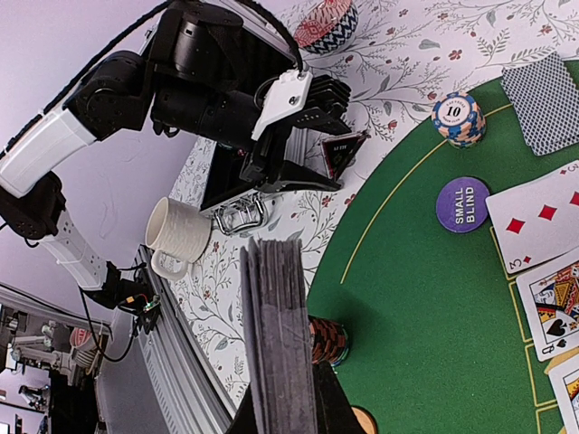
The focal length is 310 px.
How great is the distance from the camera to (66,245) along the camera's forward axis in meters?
0.41

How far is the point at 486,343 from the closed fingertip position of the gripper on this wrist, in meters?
0.16

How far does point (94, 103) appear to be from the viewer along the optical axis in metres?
0.23

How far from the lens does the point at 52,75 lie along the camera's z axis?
541 millimetres

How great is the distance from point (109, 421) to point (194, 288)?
574mm

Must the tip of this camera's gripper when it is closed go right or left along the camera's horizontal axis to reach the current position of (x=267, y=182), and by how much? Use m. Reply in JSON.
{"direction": "left", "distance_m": 0.024}

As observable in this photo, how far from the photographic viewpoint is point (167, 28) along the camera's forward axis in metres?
0.20

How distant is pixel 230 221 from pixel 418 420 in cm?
37.4

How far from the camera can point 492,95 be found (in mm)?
223

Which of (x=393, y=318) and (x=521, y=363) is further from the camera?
(x=393, y=318)

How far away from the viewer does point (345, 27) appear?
36.5cm

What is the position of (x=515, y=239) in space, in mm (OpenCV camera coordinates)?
(156, 17, 176)

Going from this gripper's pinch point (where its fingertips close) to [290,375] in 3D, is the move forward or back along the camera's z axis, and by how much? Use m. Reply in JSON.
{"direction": "back", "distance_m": 0.032}

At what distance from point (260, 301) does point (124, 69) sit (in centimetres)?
26.8

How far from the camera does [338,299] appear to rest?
0.28m

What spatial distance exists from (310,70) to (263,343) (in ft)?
1.59

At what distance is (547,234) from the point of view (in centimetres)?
15.9

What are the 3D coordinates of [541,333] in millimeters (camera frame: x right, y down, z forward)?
(160, 75, 142)

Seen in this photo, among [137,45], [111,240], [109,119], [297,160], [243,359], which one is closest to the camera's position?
[109,119]

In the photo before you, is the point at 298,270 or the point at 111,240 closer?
the point at 298,270

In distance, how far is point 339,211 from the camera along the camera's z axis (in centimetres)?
31.8

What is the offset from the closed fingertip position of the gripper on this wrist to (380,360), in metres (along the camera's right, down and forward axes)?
(0.071, 0.064, 0.129)

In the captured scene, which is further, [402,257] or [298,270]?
[402,257]

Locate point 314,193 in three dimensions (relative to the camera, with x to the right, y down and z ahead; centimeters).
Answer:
(2.7, -2.5, 35.6)

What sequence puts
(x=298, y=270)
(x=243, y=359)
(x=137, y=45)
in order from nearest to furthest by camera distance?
(x=298, y=270)
(x=243, y=359)
(x=137, y=45)

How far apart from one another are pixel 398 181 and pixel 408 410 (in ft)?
0.65

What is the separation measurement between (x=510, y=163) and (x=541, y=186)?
0.03 m
